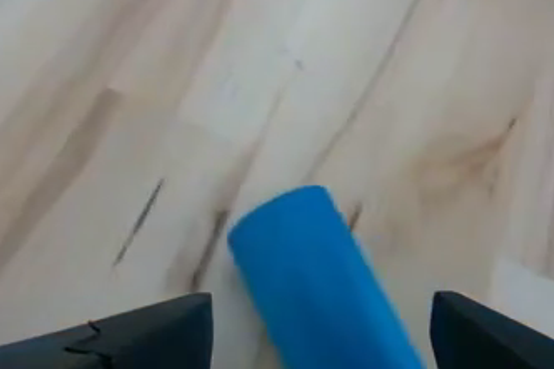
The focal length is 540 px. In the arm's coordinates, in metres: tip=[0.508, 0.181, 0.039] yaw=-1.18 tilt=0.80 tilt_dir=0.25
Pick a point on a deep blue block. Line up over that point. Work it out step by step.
Deep blue block: pixel (334, 324)
Spot straight below the gripper: (306, 337)
Offset right in the picture ~ 0.006 m
Offset up in the picture ~ 0.003 m
Picture right, in the arm's axes = (cos(yaw), sin(yaw)) = (cos(-1.18), sin(-1.18)) = (0.381, -0.925)
Picture up, in the arm's axes = (-sin(yaw), cos(yaw)) = (0.925, 0.381)
Move = offset right * picture right + offset up * picture up = 0.006 * (0.381, -0.925) + 0.003 * (0.925, 0.381) = (0.005, -0.004) m
Target = tip + move = (0.508, 0.181) + (0.005, -0.004) = (0.513, 0.177) m
Distance to move = sqrt(0.005**2 + (-0.004)**2) = 0.006 m
Lined up to begin with (within 0.02 m)? 0.006 < 0.02, so yes
